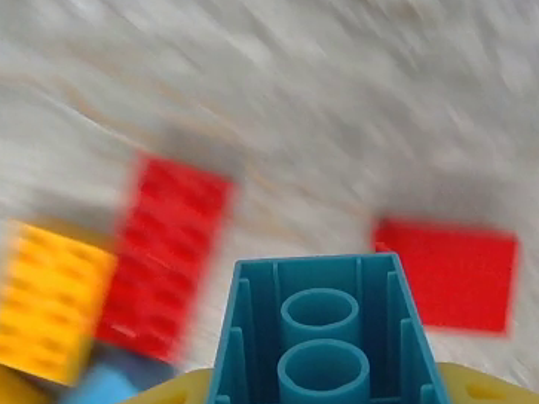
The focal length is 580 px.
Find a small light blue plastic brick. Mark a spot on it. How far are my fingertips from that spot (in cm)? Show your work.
Where the fingertips would meet: pixel (324, 403), depth ≈ 9.3 cm
Small light blue plastic brick: pixel (327, 398), depth ≈ 8.2 cm
Forward = object depth - fingertip depth = 8.2 - 9.3 = -1.1 cm
Right of the fingertips ≈ 0.0 cm
Down from the fingertips ≈ -0.5 cm
Straight-line distance = √(forward² + right² + down²) = √((-1.1)² + 0.0² + (-0.5)²) = 1.2 cm
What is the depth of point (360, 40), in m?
0.20
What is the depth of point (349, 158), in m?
0.21
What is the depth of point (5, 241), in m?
0.21
